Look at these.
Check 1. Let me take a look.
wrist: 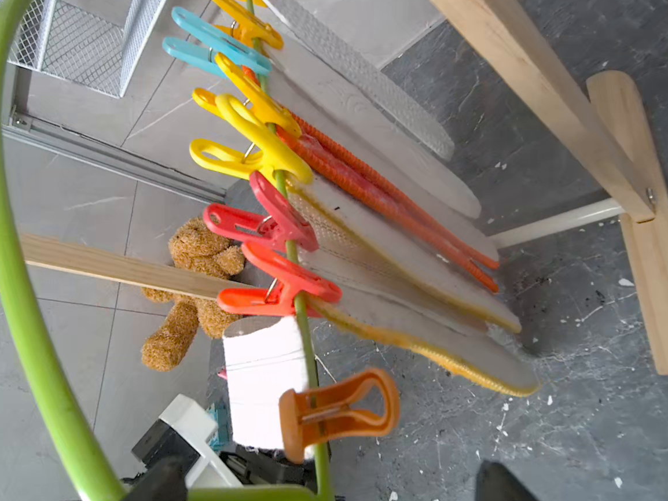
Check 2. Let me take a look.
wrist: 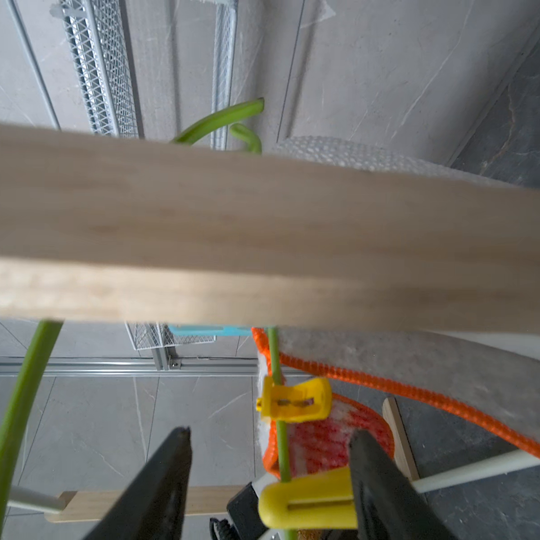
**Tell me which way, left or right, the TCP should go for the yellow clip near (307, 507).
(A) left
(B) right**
(B) right

